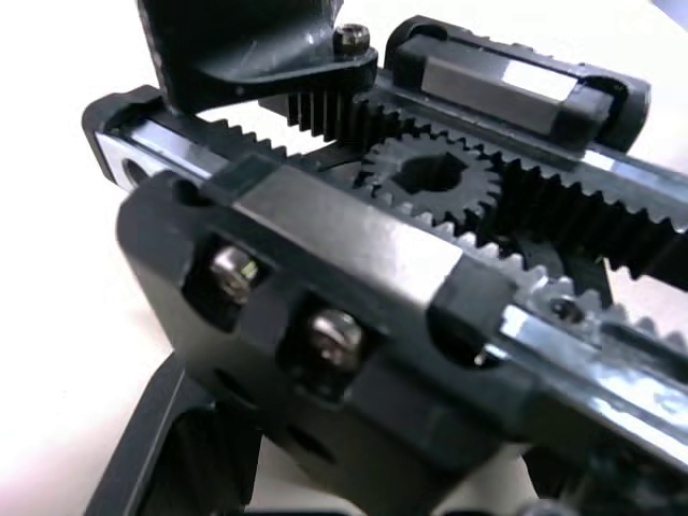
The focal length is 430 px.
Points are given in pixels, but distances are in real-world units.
Compute the norm of the vector from the point at (x=449, y=129) to the point at (x=526, y=145). No need to be exact. -> 12 mm
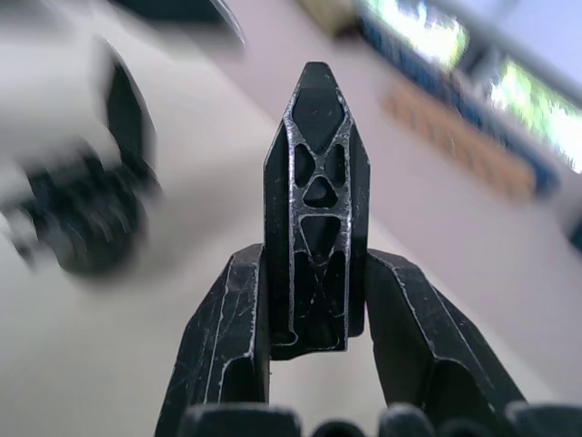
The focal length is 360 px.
Compute the norm of the vector from the point at (x=320, y=173) to the point at (x=407, y=289). No need to be exact. -> 33 mm
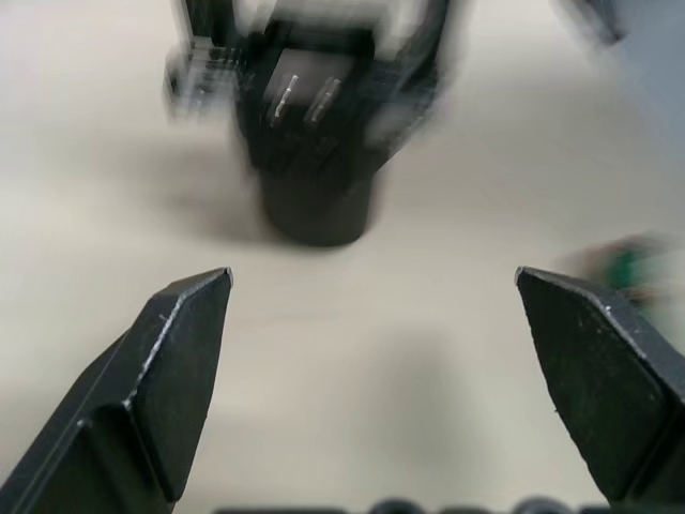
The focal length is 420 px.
Compute the norm of the vector from the point at (x=352, y=107) to the point at (x=206, y=284). No need to be exact. -> 62 mm
